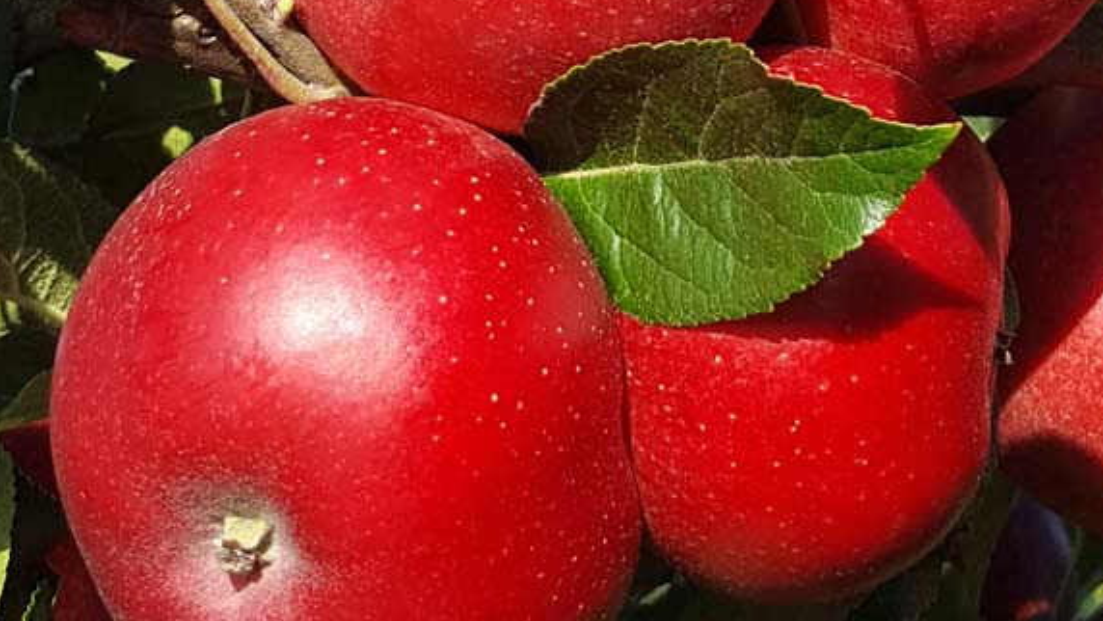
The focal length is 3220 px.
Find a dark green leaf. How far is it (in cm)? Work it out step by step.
Location: (718, 178)
Edge pixels: (537, 151), (907, 193)
Size in the image = sqrt((907 - 537)^2 + (193 - 151)^2) = 372 px
Physical size ≈ 4.2 cm
Distance = focal length * physical size / size in the image = 3220 * 4.2 / 372 = 36.4 cm
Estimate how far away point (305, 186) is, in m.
0.356
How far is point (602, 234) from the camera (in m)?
0.374
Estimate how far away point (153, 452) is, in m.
0.351
